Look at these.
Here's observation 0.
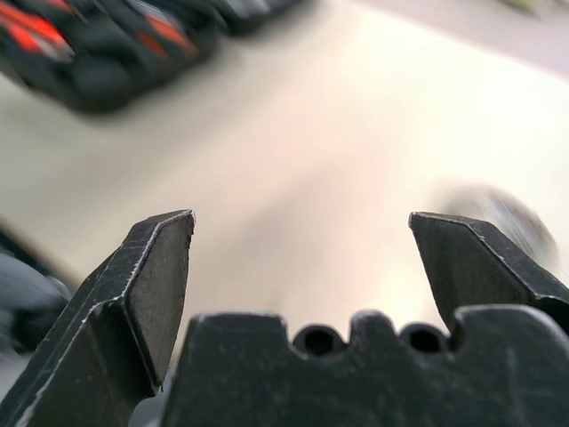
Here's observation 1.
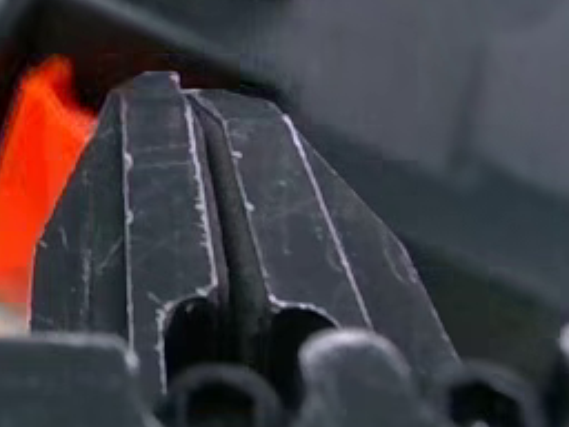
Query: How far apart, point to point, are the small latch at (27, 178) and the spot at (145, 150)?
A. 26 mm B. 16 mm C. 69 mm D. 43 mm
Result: D.
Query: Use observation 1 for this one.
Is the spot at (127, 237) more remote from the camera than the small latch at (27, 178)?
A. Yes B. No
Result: B.
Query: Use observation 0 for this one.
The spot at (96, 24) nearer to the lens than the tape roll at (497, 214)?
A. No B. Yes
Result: A.
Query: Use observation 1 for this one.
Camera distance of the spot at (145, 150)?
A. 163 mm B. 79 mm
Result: B.
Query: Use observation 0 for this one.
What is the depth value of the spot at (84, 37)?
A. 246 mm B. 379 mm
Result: A.
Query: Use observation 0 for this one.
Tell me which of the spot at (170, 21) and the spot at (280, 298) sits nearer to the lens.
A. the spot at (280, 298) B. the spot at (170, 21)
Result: A.
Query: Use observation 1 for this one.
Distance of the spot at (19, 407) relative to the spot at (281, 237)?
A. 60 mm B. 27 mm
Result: B.
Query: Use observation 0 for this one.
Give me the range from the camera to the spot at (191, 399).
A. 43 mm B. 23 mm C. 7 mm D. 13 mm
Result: A.
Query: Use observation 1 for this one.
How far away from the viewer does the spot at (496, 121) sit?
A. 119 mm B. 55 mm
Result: A.
